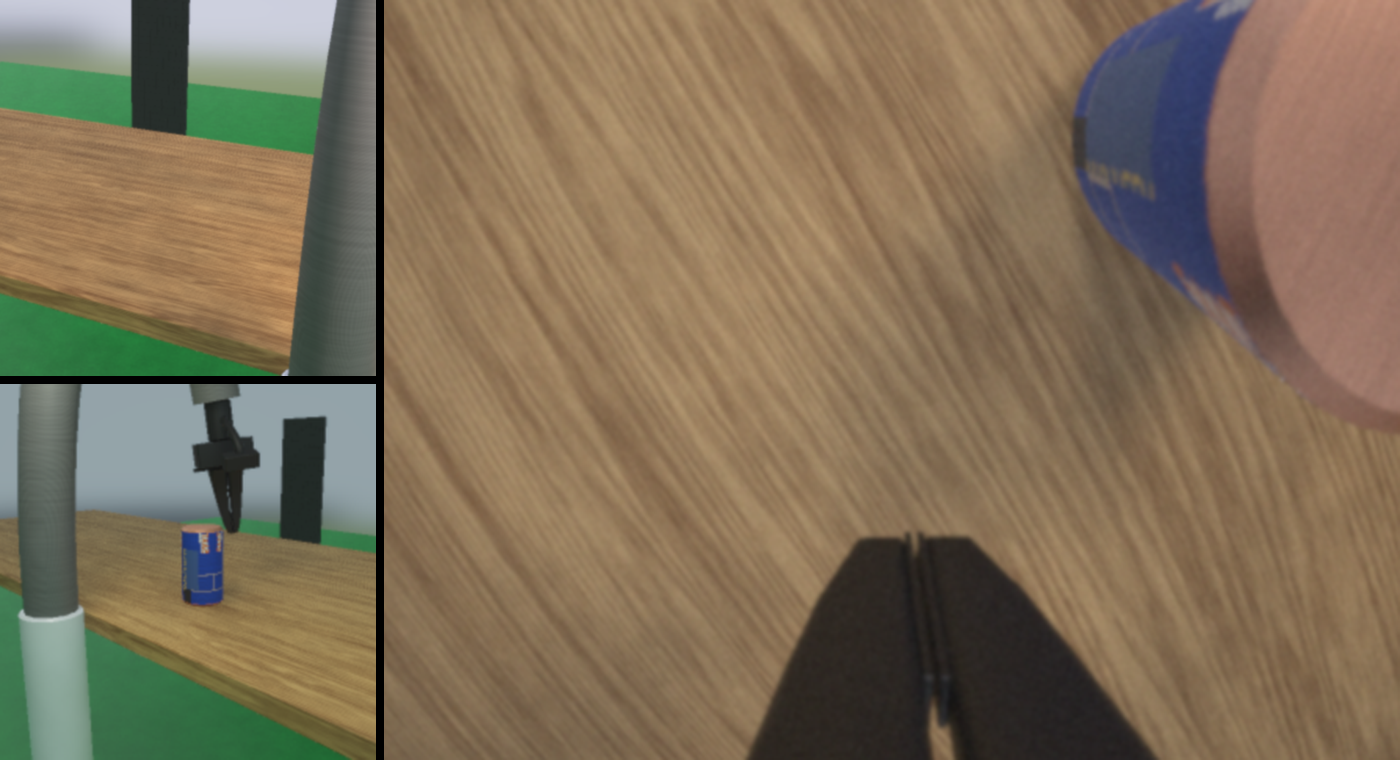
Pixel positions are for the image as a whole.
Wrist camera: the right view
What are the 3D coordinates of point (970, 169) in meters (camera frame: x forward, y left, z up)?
(0.201, -0.020, 0.053)

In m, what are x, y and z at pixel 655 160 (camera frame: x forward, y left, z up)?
(0.206, 0.063, 0.058)

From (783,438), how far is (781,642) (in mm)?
72

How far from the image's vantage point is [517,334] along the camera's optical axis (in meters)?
0.225

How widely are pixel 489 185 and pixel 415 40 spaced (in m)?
0.053

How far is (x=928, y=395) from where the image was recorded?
0.723ft

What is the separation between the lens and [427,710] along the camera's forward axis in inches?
11.11

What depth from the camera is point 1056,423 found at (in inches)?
8.66

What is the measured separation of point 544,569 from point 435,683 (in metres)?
0.093

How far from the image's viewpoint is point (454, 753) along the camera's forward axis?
0.289m

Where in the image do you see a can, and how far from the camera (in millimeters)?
[1370, 167], 79 millimeters

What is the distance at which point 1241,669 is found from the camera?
24.1cm

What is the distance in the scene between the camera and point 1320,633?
0.773 ft

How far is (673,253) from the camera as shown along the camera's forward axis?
8.41 inches
